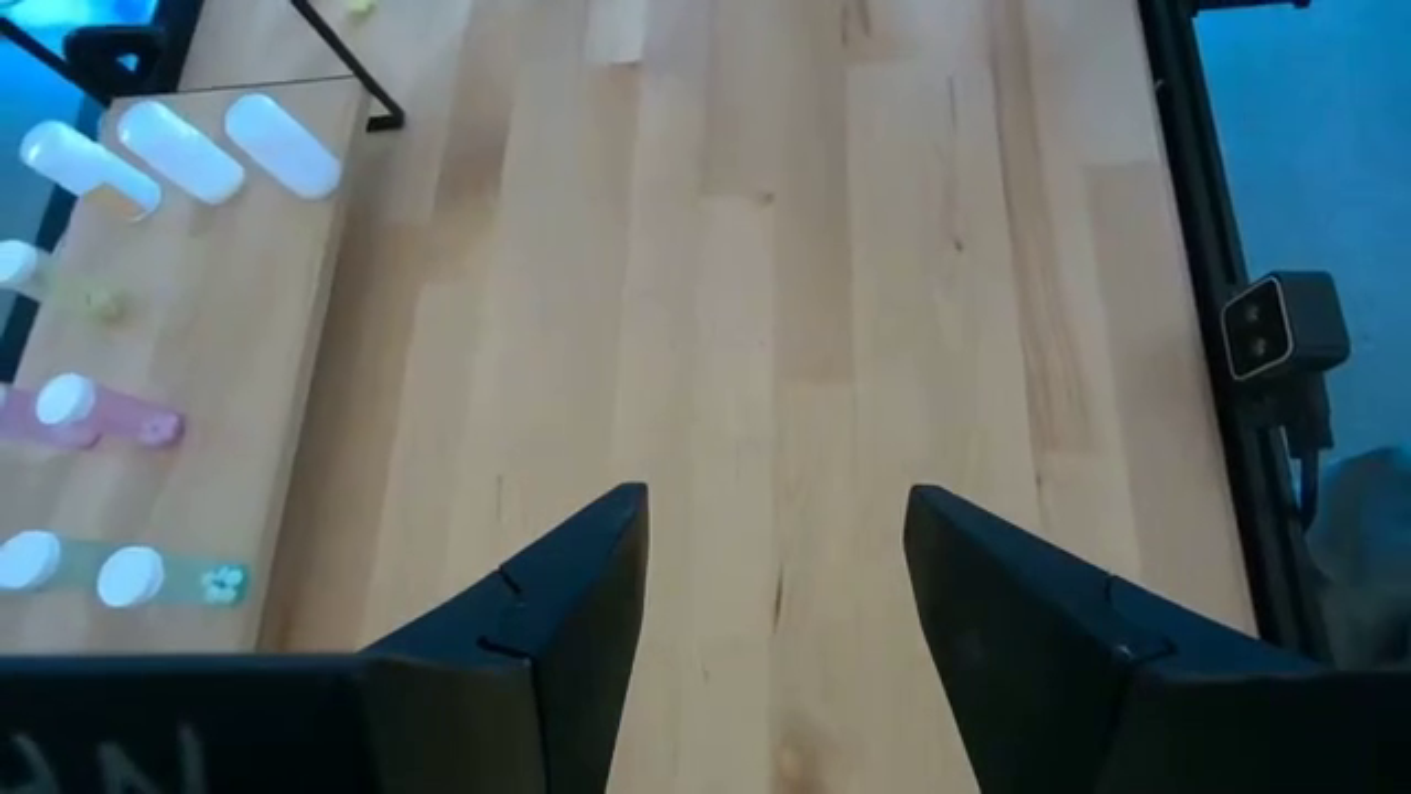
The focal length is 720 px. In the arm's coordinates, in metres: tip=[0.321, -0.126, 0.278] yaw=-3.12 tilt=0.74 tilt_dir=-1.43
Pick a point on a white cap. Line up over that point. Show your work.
White cap: at (135, 572)
Where the gripper would land: (793, 643)
Gap right in the picture ≈ -0.295 m
Gap up in the picture ≈ 0.027 m
Picture right, in the arm's axes = (cos(yaw), sin(yaw)) = (cos(-3.12), sin(-3.12)) = (-1.000, -0.022)
Picture up, in the arm's axes = (-sin(yaw), cos(yaw)) = (0.022, -1.000)
Move = gap right * picture right + gap up * picture up = -0.295 * (-1.000, -0.022) + 0.027 * (0.022, -1.000) = (0.296, -0.021) m
Goal = tip + move = (0.321, -0.126) + (0.296, -0.021) = (0.617, -0.147) m
Distance to move = sqrt(0.296^2 + (-0.021)^2) = 0.297 m
Lined up before moving (within 0.02 m)? 0.297 >= 0.02, so no
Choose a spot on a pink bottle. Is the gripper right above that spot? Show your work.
Pink bottle: at (76, 404)
Where the gripper would land: (793, 643)
Gap right in the picture ≈ -0.350 m
Gap up in the picture ≈ 0.111 m
Picture right, in the arm's axes = (cos(yaw), sin(yaw)) = (cos(-3.12), sin(-3.12)) = (-1.000, -0.022)
Picture up, in the arm's axes = (-sin(yaw), cos(yaw)) = (0.022, -1.000)
Move = gap right * picture right + gap up * picture up = -0.350 * (-1.000, -0.022) + 0.111 * (0.022, -1.000) = (0.352, -0.103) m
Goal = tip + move = (0.321, -0.126) + (0.352, -0.103) = (0.673, -0.229) m
Distance to move = sqrt(0.352^2 + (-0.103)^2) = 0.367 m
Lined up (within 0.02 m)? 0.367 >= 0.02, so no
